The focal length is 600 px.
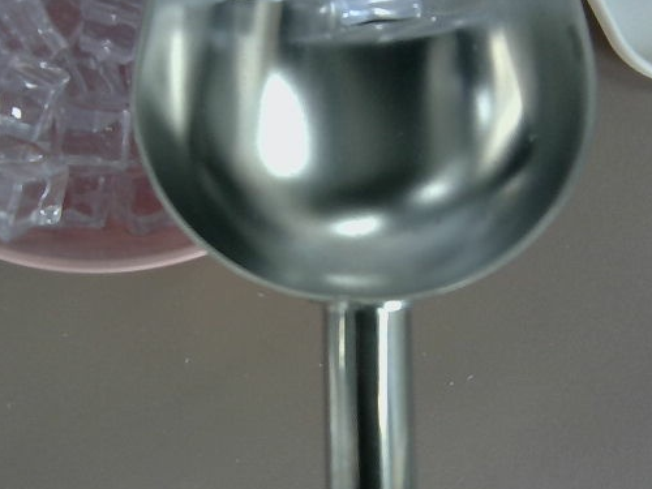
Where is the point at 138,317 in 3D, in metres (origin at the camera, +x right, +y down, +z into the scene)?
(-0.078, 0.030, 0.251)

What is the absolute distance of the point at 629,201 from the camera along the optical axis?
24.8 cm

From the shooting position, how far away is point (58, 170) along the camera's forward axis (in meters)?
0.24

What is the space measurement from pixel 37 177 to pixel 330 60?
6.54 inches

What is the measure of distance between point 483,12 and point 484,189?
37 millimetres

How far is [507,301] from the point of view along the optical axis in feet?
0.82

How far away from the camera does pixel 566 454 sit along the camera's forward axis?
25.1 cm

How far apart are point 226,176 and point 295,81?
0.02 m

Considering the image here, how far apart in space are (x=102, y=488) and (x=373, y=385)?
0.639 ft

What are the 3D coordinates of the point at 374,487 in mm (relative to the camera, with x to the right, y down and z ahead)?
(8, 41, 103)

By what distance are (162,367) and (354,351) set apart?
0.17 metres

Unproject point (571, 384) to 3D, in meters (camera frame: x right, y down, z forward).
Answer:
(0.100, 0.057, 0.250)

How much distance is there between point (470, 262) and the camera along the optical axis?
122 millimetres

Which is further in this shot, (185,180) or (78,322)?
(78,322)

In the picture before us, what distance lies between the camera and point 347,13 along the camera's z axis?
121 millimetres

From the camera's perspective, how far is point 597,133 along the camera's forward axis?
24.7 cm

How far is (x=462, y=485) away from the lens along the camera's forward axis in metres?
0.25

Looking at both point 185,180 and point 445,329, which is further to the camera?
point 445,329

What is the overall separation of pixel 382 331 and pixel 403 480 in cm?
2.6

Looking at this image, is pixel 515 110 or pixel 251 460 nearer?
pixel 515 110

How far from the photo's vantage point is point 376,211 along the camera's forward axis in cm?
12.1
